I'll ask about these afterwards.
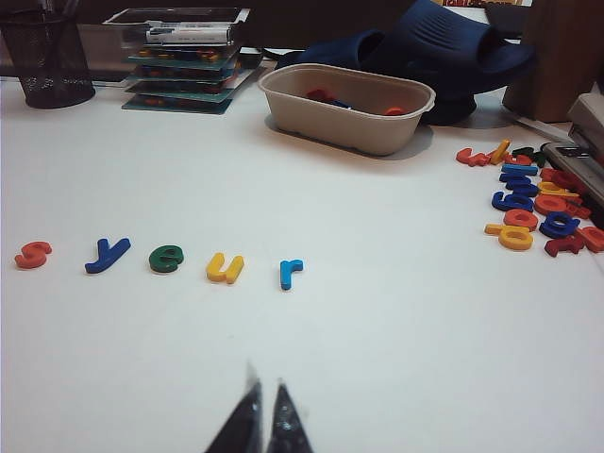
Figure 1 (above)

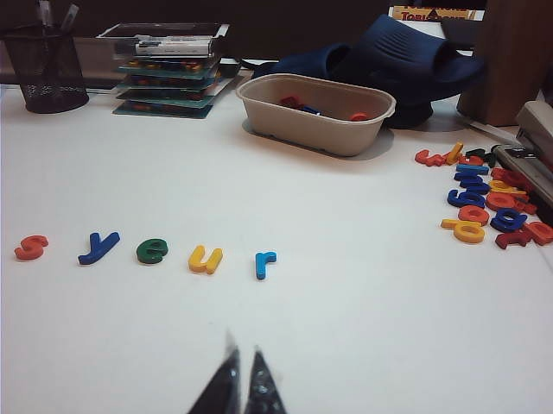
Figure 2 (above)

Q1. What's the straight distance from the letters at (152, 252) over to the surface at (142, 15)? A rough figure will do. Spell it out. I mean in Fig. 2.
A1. twenty-one inches

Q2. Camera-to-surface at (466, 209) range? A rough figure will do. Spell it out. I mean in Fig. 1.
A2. fourteen inches

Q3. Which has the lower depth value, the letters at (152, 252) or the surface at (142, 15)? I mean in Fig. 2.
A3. the letters at (152, 252)

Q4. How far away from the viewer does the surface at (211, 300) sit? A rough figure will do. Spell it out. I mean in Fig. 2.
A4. eleven inches

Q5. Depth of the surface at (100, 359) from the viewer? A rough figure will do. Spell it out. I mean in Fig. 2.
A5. nine inches

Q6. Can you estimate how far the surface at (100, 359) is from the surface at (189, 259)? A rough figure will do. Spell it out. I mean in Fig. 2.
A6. four inches

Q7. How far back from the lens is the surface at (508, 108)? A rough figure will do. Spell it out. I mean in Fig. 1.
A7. twenty-one inches

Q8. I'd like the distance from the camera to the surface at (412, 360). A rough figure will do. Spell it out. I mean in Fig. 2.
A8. nine inches

